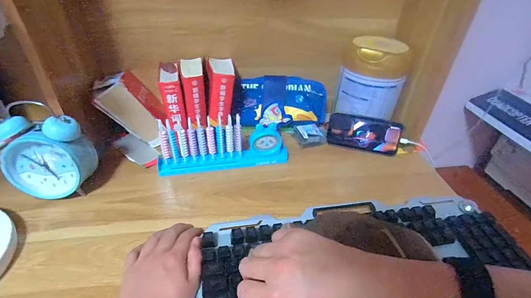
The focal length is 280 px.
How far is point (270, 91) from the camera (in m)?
0.61
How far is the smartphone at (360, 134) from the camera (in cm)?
60.1
